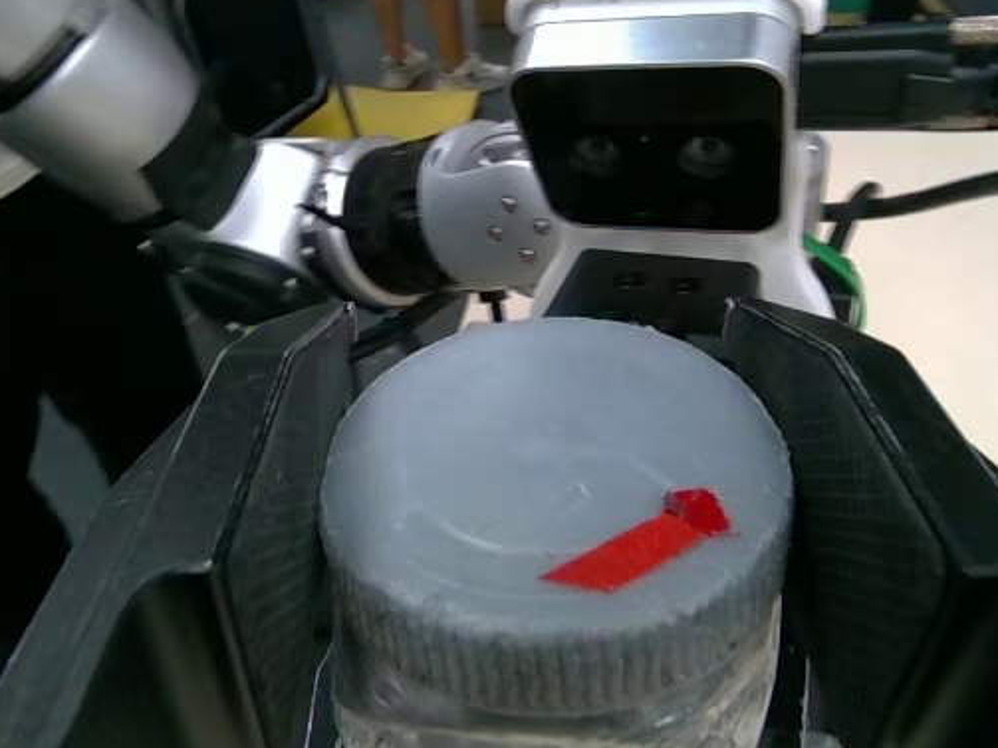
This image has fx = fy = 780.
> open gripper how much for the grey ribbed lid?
4.2 cm.
